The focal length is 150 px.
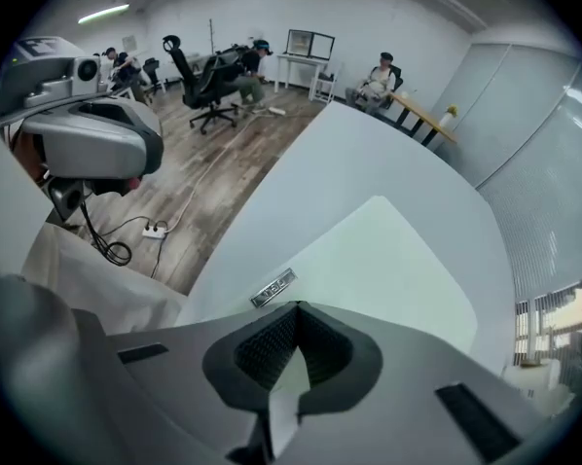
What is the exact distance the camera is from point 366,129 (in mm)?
374

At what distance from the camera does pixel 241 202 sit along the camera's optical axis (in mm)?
1047

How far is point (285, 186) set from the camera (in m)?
0.232

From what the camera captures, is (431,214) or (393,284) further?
(431,214)

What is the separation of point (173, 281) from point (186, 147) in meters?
1.349

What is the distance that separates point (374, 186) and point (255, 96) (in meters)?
2.073

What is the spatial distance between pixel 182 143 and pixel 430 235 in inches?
81.31

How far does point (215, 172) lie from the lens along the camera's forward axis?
3.749 feet

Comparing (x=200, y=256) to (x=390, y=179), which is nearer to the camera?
(x=390, y=179)

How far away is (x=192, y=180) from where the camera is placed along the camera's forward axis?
1087mm

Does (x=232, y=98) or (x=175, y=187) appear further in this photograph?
(x=232, y=98)

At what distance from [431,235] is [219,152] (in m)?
1.616

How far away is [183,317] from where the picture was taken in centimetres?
13.7

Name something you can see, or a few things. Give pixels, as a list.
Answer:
- power strip (155,232)
- folder (391,262)

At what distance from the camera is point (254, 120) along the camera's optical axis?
1.564 m

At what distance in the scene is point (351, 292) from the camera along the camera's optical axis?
156mm

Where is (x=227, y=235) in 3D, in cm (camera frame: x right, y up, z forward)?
(-8.3, -0.5, 18.6)

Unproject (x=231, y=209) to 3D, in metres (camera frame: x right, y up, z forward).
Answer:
(-0.427, 0.162, 1.014)
